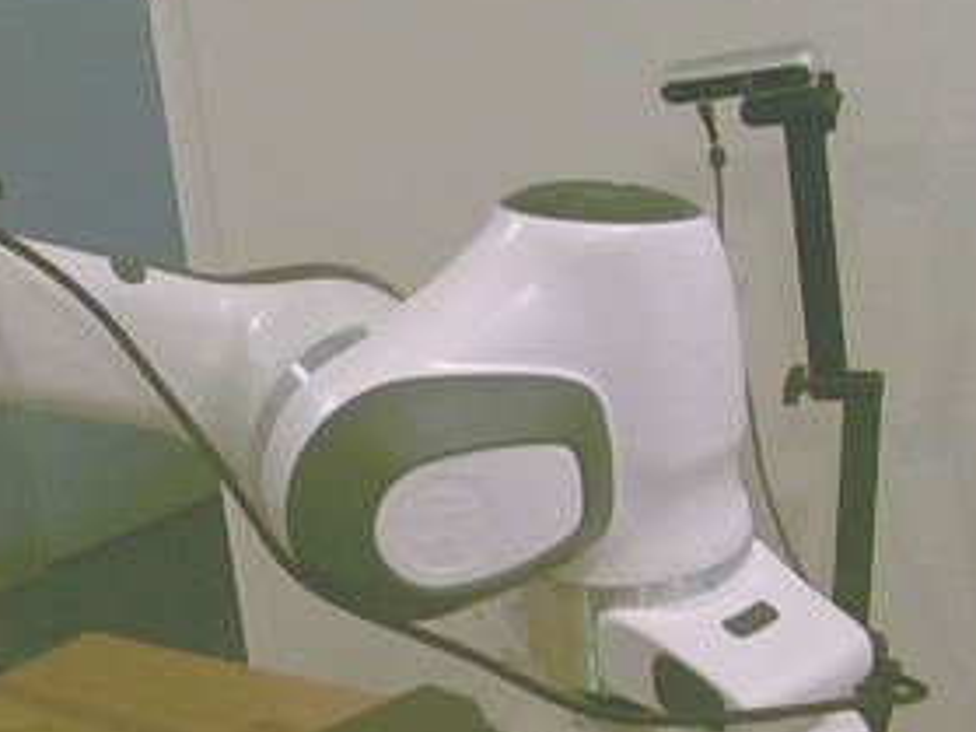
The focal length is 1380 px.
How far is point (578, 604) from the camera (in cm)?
48.8
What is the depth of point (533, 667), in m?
0.580
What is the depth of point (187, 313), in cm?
51.9
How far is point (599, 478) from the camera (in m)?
0.442
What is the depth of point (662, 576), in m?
0.479
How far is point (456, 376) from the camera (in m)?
0.430
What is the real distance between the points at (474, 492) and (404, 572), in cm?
3.4
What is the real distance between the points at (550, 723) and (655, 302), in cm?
21.2
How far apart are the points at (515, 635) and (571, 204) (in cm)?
20.5
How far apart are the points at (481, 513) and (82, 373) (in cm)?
16.5
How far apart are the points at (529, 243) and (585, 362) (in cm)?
4.2
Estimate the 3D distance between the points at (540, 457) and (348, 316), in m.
0.094
